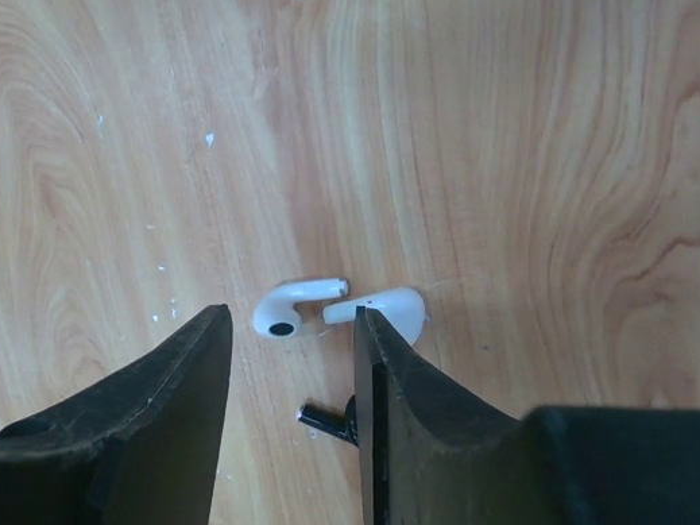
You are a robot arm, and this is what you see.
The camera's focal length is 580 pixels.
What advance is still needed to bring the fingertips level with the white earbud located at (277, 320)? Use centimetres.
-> 2.1cm
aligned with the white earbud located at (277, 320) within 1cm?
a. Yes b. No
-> b
